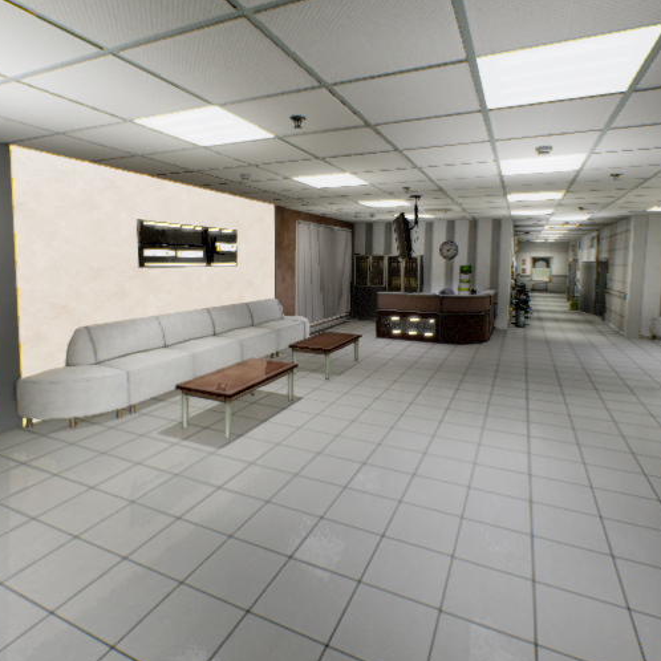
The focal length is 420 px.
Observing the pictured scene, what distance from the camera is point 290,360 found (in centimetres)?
863

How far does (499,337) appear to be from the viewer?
11514 mm

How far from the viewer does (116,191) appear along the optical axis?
19.4 feet

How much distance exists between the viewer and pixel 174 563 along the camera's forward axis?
296cm

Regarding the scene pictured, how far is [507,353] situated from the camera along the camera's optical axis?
9574 mm

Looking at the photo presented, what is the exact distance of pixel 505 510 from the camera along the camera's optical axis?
3663 mm

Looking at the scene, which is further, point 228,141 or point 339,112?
point 228,141

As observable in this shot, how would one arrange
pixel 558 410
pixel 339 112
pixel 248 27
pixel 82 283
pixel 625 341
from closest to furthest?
pixel 248 27 < pixel 339 112 < pixel 82 283 < pixel 558 410 < pixel 625 341

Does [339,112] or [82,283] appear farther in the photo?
[82,283]

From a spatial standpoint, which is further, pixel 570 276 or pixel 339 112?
pixel 570 276

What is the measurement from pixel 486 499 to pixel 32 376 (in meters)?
5.08

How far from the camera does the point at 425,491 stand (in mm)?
3909

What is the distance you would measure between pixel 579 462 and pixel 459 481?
140 cm

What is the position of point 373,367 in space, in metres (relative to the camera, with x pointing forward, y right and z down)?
(8.22, 0.81, 0.65)

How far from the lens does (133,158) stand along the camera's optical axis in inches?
204

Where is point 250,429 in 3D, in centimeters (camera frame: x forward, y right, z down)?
(517, -97, 115)

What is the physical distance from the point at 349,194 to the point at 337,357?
331 centimetres

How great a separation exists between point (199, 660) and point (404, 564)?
1363 mm

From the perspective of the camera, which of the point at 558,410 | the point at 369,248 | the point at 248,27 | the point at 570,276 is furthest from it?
the point at 570,276

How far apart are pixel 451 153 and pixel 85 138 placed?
408 centimetres

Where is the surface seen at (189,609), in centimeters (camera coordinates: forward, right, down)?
(259, -82, 160)

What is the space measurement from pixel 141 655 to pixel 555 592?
7.90 feet

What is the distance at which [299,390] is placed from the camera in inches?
263
